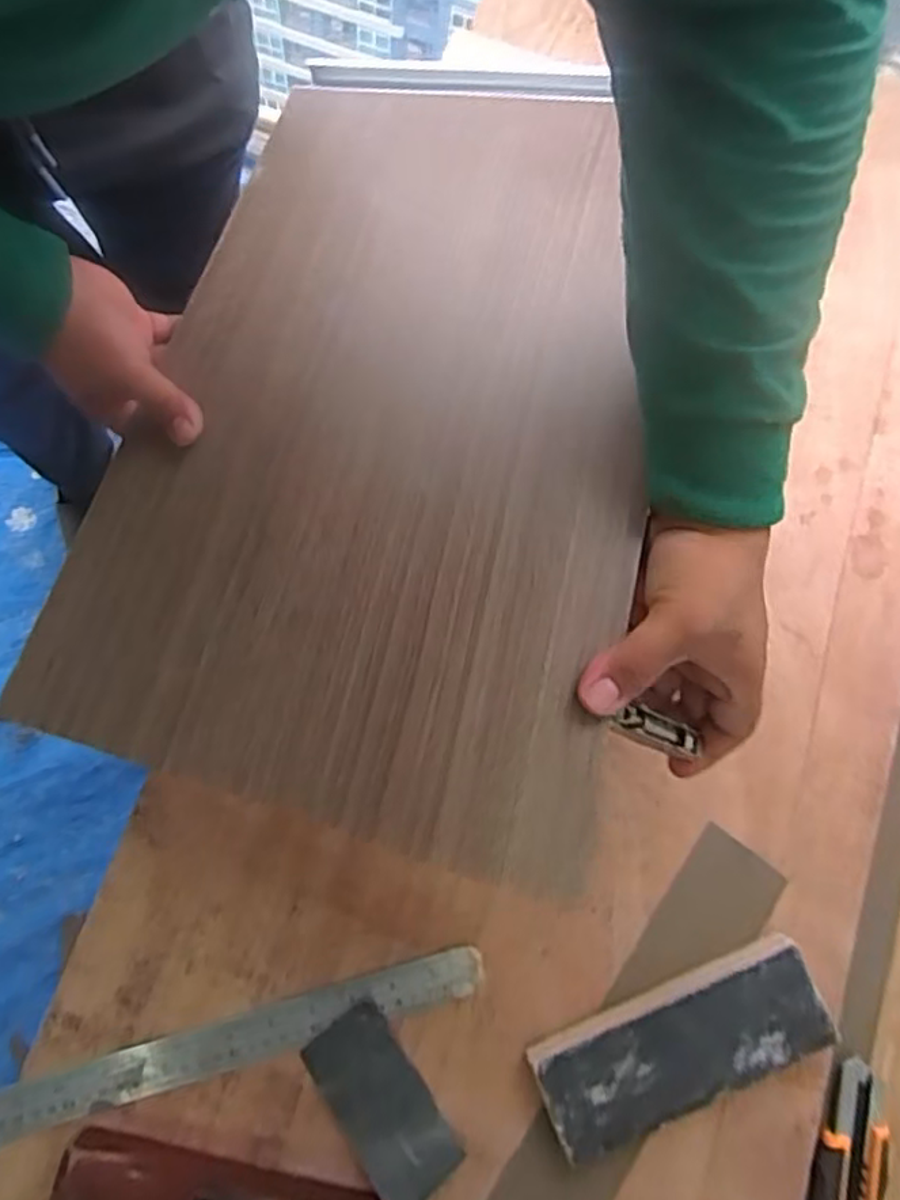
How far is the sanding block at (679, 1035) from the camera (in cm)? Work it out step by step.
Edge pixels: (545, 1111), (814, 985)
Physical size: about 17.8 cm
Apparent size = sqrt((814 - 545)^2 + (1111 - 985)^2) = 297 px
Focal length: about 760 px
Depth = focal length * physical size / apparent size = 760 * 17.8 / 297 = 45.5 cm
